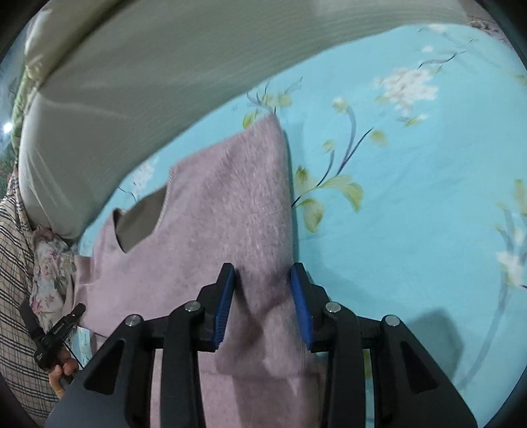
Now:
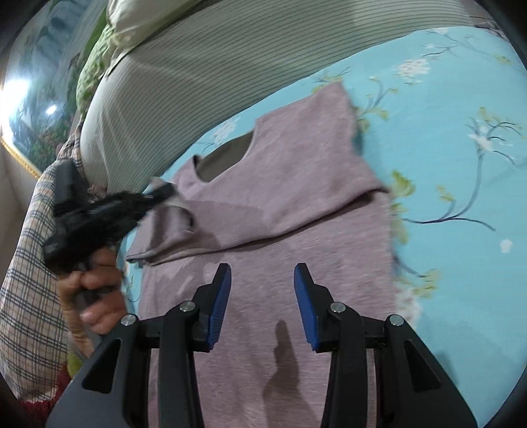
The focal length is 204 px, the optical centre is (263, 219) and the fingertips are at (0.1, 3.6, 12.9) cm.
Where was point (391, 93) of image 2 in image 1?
[372, 143]
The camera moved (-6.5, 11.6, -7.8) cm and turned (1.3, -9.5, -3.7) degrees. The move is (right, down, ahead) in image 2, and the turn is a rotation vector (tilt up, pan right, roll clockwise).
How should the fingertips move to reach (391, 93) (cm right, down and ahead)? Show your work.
Match in image 1: (372, 143)
Lens distortion: too large to triangulate
Estimated depth ≈ 19.0 cm
Right of the camera ≈ 16.6 cm
Down from the camera ≈ -16.3 cm
From the fingertips = (right, down, depth) - fingertips = (16.6, -16.3, 19.0) - (0.1, 3.6, 12.9) = (16.5, -19.9, 6.1) cm
Between the fingers? no
